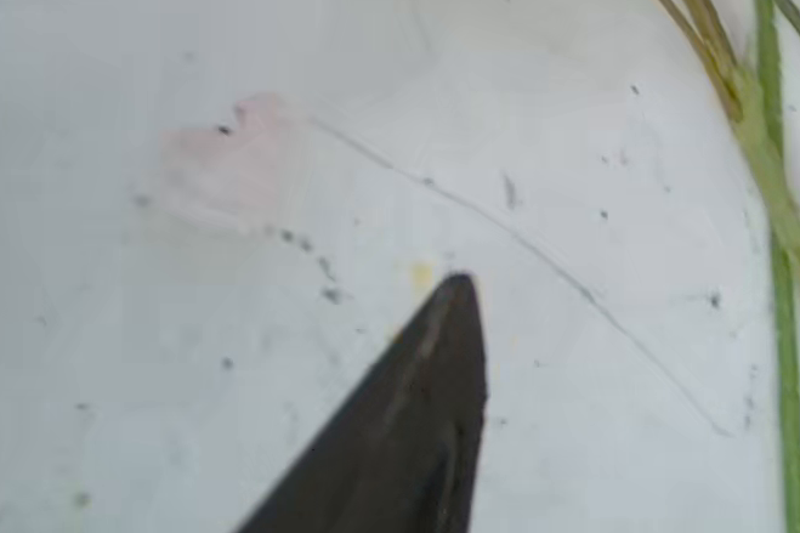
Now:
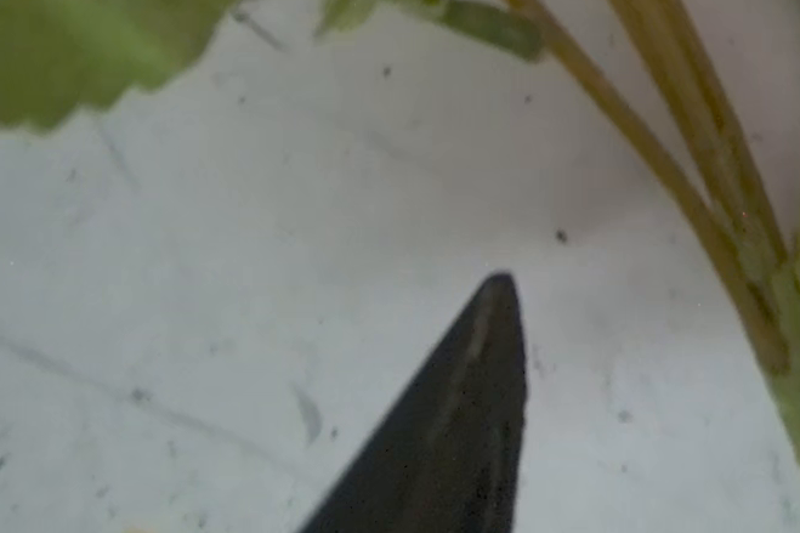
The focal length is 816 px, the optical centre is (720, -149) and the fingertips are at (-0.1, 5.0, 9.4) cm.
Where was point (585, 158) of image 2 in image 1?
[645, 48]
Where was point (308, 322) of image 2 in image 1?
[512, 137]
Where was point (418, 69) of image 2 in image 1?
[568, 9]
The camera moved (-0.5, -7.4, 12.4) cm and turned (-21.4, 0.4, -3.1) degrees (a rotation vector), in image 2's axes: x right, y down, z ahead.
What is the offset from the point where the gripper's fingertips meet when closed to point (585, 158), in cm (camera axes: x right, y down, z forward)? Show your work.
In image 1: (645, 48)
Lens distortion: small
Corrected for the turn = (645, 48) rotated by (21.4, -0.4, 3.1) degrees = (638, -265)
Disparity in y = -265 - 158 = -423 px
Pixels from centre = -265 - (-149) = -116 px
Depth = (focal length * move down - pixels from centre * move ahead) / disparity = (816 * (-7.4) - (-116) * 12.4) / (-423) = (-6038.4 - (-1438.4)) / (-423) = -4600 / (-423) = 10.9 cm
Right of the camera ≈ -1.8 cm
Down from the camera ≈ 3.8 cm
Offset = (right, down, depth) - fingertips = (-1.8, 3.8, 10.9) - (-0.1, 5.0, 9.4) = (-1.7, -1.2, 1.5) cm
Would closing now pinch that exact spot? no
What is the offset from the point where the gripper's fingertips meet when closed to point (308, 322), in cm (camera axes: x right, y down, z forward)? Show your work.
In image 1: (512, 137)
Lens distortion: small
Corrected for the turn = (512, 137) rotated by (21.4, -0.4, 3.1) degrees = (511, -189)
Disparity in y = -189 - 322 = -511 px
Pixels from centre = -189 - (-149) = -40 px
Depth = (focal length * move down - pixels from centre * move ahead) / disparity = (816 * (-7.4) - (-40) * 12.4) / (-511) = (-6038.4 - (-496)) / (-511) = -5542.4 / (-511) = 10.8 cm
Right of the camera ≈ -5.4 cm
Down from the camera ≈ 5.8 cm
Offset = (right, down, depth) - fingertips = (-5.4, 5.8, 10.8) - (-0.1, 5.0, 9.4) = (-5.3, 0.8, 1.4) cm
Would closing now pinch that exact spot? no
